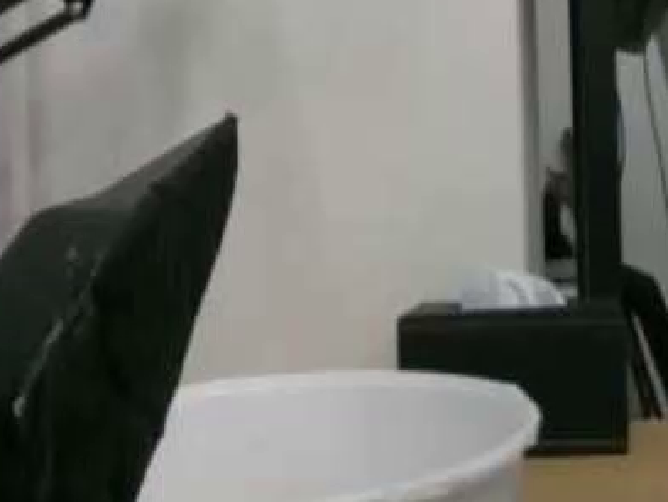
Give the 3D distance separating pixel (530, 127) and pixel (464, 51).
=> It's about 14.1 centimeters.
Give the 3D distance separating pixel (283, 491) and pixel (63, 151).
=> It's about 57.5 centimeters.
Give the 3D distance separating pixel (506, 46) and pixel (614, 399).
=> It's about 29.7 centimeters.
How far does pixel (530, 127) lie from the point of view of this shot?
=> Depth: 92.9 centimeters.
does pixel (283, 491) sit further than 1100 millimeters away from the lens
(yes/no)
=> No.
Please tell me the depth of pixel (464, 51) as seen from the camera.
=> Around 83.3 centimeters.
